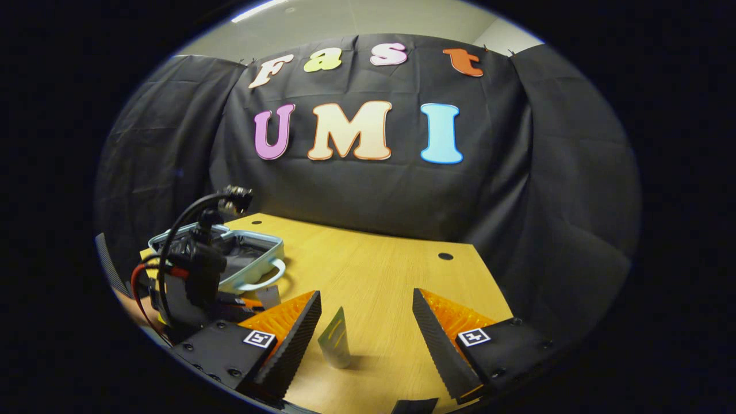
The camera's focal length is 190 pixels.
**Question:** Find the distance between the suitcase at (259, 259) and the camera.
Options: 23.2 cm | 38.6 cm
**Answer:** 38.6 cm

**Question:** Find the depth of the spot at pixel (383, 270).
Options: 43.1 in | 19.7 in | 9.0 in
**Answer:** 19.7 in

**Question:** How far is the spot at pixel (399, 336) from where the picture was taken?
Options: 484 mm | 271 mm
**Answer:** 271 mm

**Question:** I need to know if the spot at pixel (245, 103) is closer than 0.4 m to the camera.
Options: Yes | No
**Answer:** No

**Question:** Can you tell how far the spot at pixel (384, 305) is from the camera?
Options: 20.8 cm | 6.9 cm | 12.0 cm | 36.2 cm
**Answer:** 36.2 cm

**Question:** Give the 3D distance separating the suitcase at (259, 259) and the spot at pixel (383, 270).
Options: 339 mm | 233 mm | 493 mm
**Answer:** 339 mm

